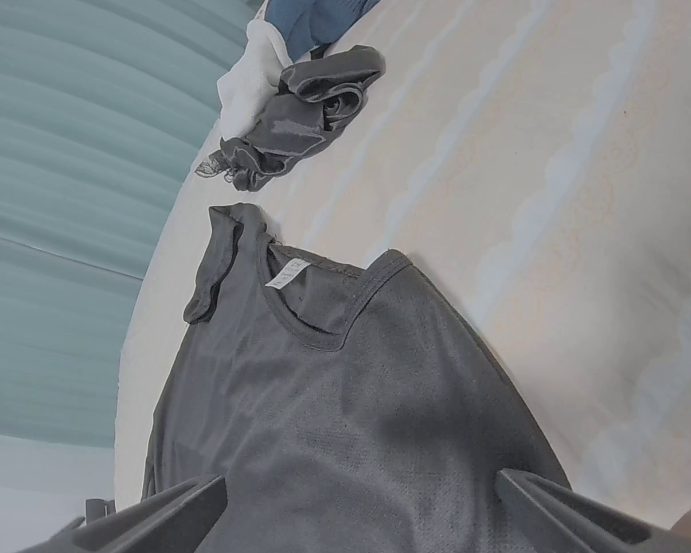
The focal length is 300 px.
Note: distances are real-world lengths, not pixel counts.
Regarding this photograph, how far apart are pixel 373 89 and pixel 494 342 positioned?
24.8 centimetres

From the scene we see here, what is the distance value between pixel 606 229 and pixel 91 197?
181.2 centimetres

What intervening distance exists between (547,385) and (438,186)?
117 millimetres

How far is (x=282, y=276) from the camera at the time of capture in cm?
21.5

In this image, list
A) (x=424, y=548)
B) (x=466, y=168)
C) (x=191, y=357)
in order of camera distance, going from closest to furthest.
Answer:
(x=424, y=548) < (x=466, y=168) < (x=191, y=357)

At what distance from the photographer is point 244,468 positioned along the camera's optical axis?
19.3cm

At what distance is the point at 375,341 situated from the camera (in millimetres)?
144

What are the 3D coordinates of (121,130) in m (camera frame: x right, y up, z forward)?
(-1.049, 0.733, 1.169)

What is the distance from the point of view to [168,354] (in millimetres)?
474

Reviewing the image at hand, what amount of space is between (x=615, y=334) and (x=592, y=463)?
0.045 m

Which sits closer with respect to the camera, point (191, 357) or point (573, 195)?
point (573, 195)

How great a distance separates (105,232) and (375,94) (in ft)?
5.475

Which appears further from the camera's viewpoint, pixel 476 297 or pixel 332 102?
pixel 332 102

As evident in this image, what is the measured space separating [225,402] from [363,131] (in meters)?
0.266

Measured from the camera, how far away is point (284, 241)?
26.9 cm

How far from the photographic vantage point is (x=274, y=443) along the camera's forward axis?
17.6 centimetres

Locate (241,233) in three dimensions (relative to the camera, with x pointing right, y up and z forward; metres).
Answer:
(-0.119, 0.052, 0.335)

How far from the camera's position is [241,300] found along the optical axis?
0.285m

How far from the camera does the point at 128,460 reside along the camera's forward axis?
608 millimetres

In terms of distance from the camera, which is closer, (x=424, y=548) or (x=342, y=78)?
(x=424, y=548)

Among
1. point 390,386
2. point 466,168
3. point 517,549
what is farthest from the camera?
point 466,168

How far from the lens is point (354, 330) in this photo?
15.7 centimetres

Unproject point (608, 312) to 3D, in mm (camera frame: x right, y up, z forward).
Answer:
(92, -9, 82)
